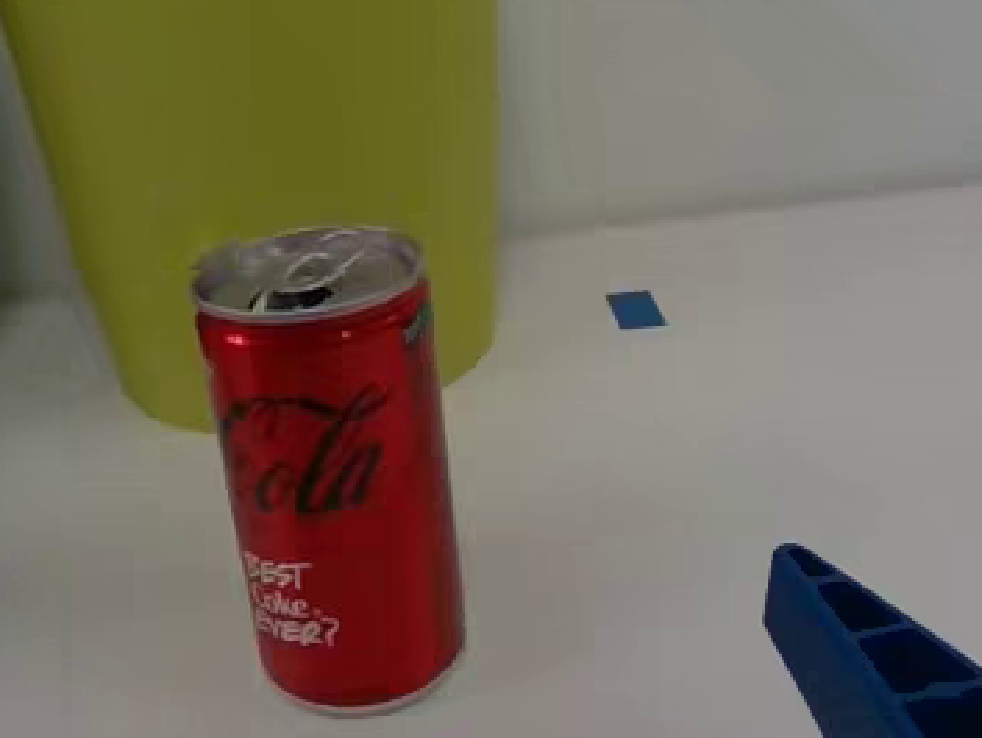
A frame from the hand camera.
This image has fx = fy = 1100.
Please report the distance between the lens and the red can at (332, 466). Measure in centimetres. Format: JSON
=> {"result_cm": 22.6}
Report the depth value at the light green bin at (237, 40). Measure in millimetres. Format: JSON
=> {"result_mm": 331}
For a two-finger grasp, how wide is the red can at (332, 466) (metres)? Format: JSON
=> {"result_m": 0.049}
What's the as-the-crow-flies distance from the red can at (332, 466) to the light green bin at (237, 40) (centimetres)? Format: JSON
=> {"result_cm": 15.5}
